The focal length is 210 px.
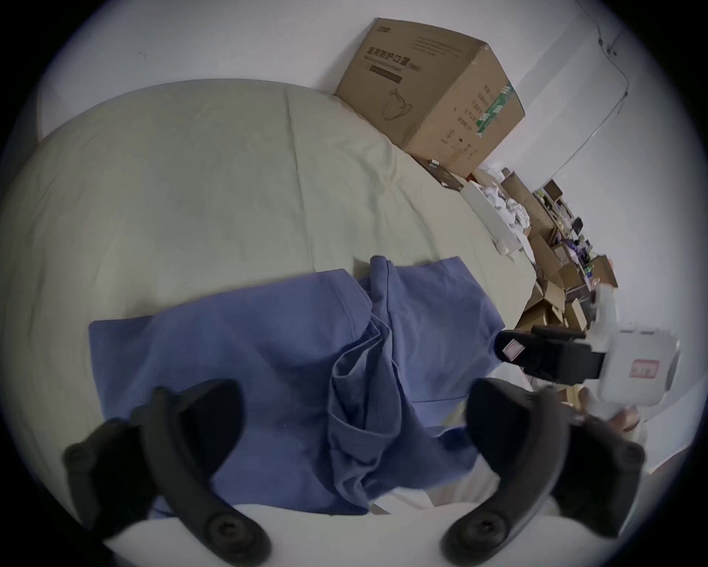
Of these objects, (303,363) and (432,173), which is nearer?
(303,363)

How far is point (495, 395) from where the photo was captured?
63 mm

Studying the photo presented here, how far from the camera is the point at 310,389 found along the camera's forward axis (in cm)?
13.1

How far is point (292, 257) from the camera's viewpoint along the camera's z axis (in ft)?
0.63

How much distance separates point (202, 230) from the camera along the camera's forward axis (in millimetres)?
160

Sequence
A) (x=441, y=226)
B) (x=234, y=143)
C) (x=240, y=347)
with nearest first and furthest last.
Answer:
(x=240, y=347) → (x=234, y=143) → (x=441, y=226)

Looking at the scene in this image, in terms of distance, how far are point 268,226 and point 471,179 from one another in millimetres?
1072

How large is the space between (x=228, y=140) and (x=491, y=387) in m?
0.41

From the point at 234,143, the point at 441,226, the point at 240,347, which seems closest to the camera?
the point at 240,347

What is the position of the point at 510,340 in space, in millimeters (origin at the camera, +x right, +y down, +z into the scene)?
(163, 59, 175)

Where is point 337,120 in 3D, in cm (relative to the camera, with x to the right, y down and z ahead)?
(-4.9, -47.0, 48.0)

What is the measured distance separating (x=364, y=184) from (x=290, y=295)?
0.25 meters

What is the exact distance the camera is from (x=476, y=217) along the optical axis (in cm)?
57.3

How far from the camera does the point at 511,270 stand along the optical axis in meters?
0.50

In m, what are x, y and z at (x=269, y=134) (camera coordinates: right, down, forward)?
(-0.152, -0.267, 0.291)

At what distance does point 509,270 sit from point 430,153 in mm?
483

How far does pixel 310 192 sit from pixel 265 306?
0.17m

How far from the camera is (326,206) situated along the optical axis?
25.1 centimetres

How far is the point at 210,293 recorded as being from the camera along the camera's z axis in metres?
0.14

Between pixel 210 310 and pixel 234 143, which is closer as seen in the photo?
pixel 210 310

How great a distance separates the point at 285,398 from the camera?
0.12 m

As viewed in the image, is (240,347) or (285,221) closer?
(240,347)
